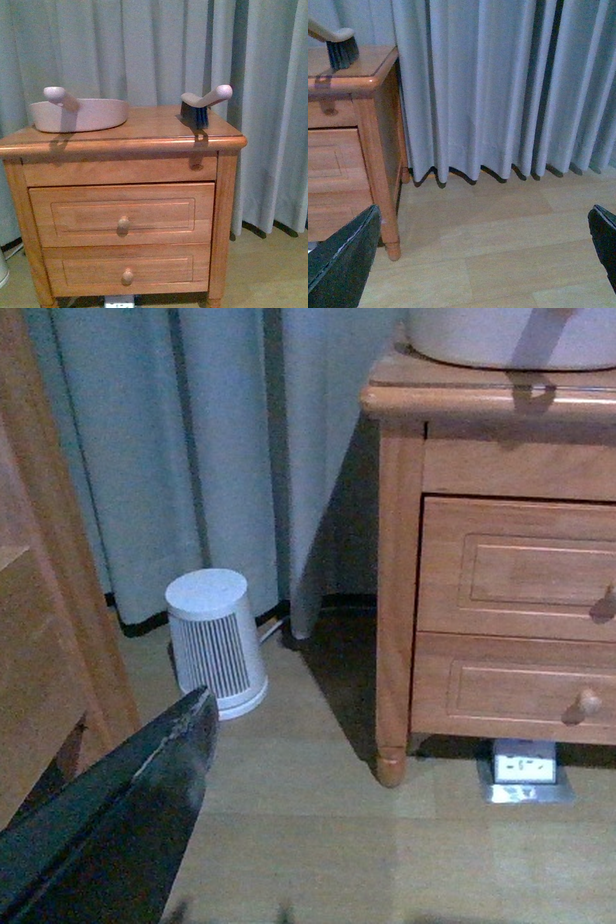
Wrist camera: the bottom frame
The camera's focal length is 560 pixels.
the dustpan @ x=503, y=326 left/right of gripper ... right
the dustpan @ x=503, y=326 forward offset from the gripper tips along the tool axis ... 42.2 cm
